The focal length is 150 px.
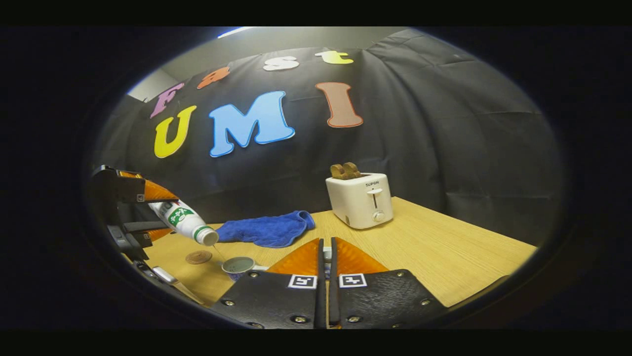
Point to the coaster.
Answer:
(198, 256)

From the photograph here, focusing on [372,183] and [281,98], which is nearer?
[372,183]

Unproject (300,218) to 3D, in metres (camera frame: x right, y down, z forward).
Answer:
(-0.042, 0.090, 0.404)

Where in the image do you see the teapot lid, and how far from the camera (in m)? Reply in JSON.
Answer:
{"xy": [326, 254], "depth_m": 0.109}

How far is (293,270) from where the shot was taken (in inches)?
3.23

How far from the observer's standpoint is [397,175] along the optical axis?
20.72 inches

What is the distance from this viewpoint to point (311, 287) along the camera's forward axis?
2.37 inches

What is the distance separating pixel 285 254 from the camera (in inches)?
11.36

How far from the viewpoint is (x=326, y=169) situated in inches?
20.36

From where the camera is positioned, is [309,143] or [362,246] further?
[309,143]

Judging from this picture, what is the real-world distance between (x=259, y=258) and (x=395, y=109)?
748 mm

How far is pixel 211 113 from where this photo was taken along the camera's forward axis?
0.407 m

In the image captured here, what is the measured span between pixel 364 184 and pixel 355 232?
0.127m

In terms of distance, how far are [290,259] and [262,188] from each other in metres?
0.454

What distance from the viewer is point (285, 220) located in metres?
0.435

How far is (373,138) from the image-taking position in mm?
500

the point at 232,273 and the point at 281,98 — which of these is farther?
the point at 281,98

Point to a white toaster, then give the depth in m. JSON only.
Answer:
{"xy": [360, 199], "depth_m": 0.329}

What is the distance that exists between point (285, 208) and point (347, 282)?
0.494m

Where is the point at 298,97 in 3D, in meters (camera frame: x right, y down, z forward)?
(-0.066, -0.388, 0.442)
